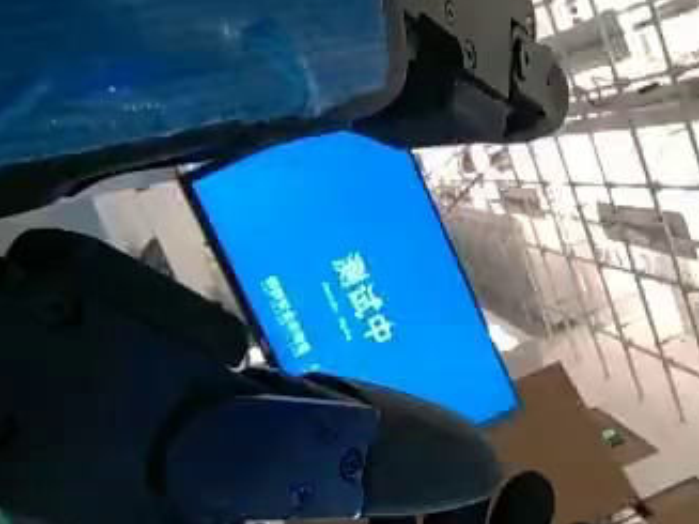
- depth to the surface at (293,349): 124 centimetres.
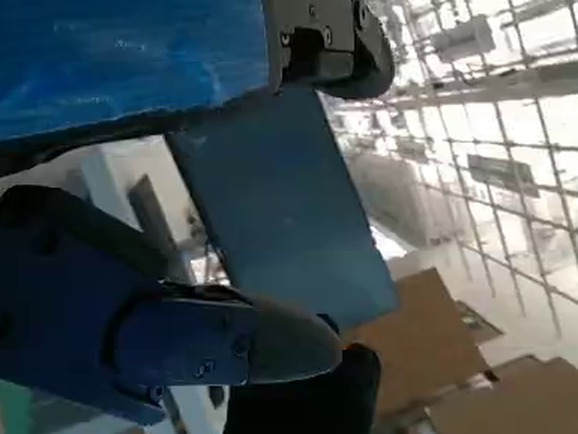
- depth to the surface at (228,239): 122 centimetres.
